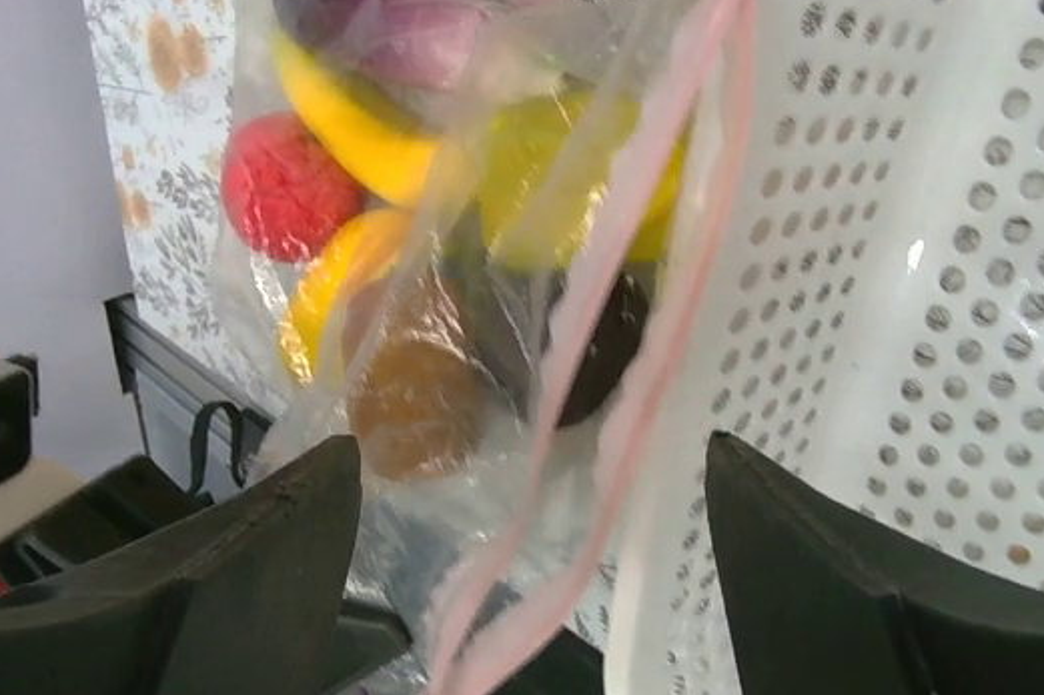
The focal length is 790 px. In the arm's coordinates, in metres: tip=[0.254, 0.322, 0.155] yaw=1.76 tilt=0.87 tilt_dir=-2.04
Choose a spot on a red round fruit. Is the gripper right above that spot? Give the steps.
Red round fruit: pixel (287, 193)
Where the gripper would land: (696, 367)
Offset right in the image: about -0.221 m
Offset up in the image: about 0.010 m
Image right, in the arm's axes = (cos(yaw), sin(yaw)) = (cos(1.76), sin(1.76)) = (-0.188, 0.982)
Image up, in the arm's axes = (-sin(yaw), cos(yaw)) = (-0.982, -0.188)
Move = offset right * image right + offset up * image up = -0.221 * (-0.188, 0.982) + 0.010 * (-0.982, -0.188) = (0.032, -0.219) m
Target = tip + move = (0.254, 0.322) + (0.032, -0.219) = (0.286, 0.103) m
Distance to move = sqrt(0.032^2 + (-0.219)^2) = 0.221 m
Lined up (within 0.02 m)? 0.221 >= 0.02, so no
